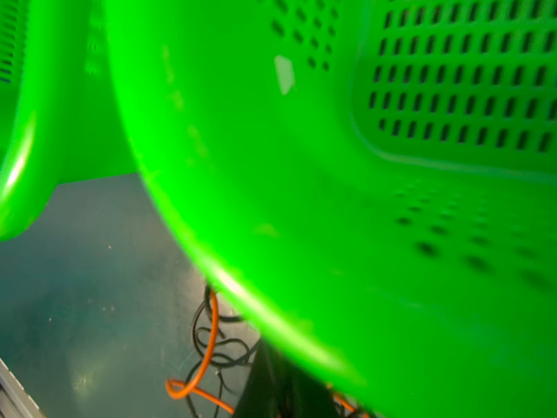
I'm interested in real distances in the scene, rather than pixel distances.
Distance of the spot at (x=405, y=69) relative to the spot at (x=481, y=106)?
3.5 cm.

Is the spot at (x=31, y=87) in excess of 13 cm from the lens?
No.

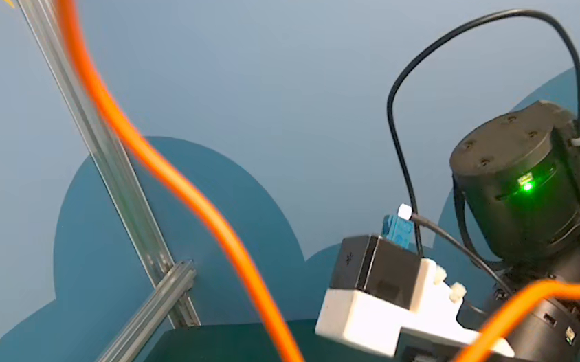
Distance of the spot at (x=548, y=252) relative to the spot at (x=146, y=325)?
65.2 cm.

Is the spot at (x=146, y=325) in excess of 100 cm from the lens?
No.

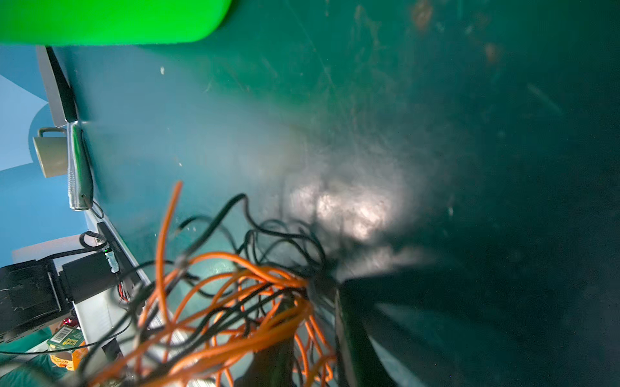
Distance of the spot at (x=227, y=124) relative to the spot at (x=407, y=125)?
9.4 cm.

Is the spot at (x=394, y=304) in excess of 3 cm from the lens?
Yes.

